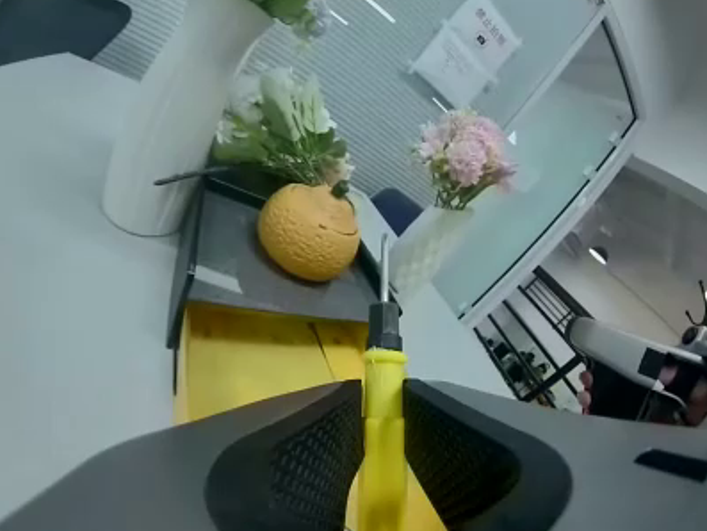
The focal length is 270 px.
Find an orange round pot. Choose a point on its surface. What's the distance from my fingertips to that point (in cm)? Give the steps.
Where the fingertips would meet: at (398, 372), depth ≈ 11.0 cm
Orange round pot: at (307, 234), depth ≈ 21.2 cm
Ahead = object depth - fingertip depth = 21.2 - 11.0 = 10.2 cm
Right of the fingertips ≈ -6.7 cm
Down from the fingertips ≈ -6.5 cm
Total distance = √(ahead² + right² + down²) = √(10.2² + (-6.7)² + (-6.5)²) = 13.8 cm
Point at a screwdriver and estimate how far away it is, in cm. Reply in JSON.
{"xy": [378, 410], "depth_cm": 10.2}
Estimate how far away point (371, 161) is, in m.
1.15
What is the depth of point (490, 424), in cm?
6.6
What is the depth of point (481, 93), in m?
1.10
